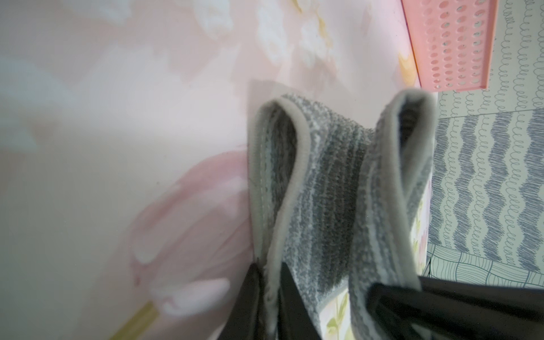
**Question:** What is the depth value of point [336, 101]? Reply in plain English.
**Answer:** It's 14.4 cm away.

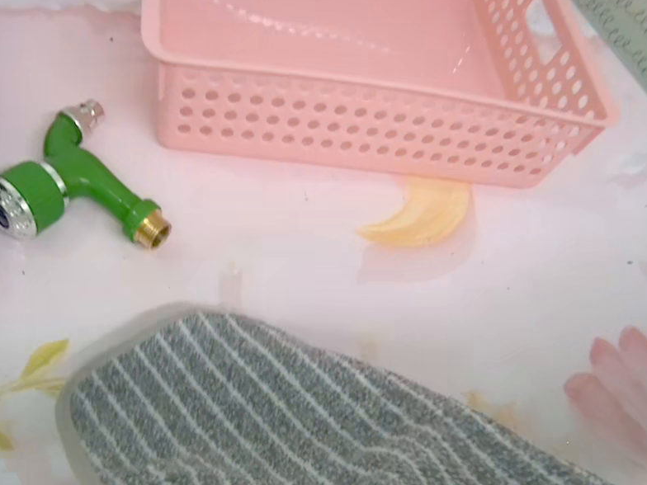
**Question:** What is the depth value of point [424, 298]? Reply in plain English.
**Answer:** It's 39.4 cm away.

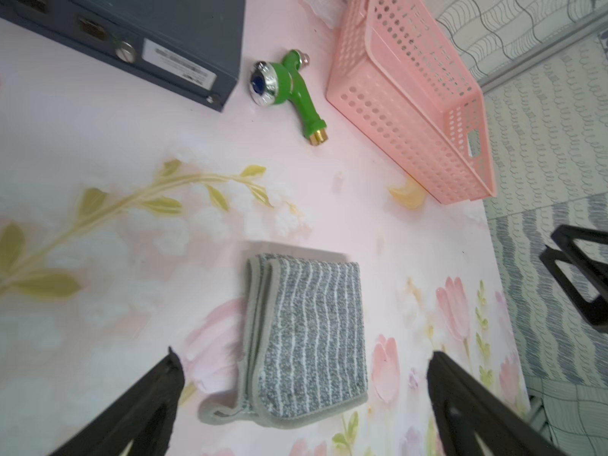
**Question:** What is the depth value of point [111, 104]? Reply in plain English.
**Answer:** It's 19.3 cm away.

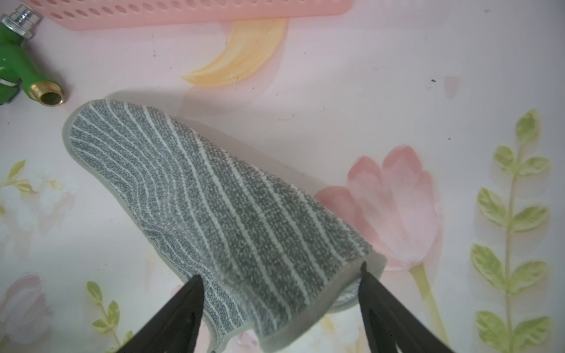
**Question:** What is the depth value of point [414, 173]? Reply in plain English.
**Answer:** It's 18.4 cm away.

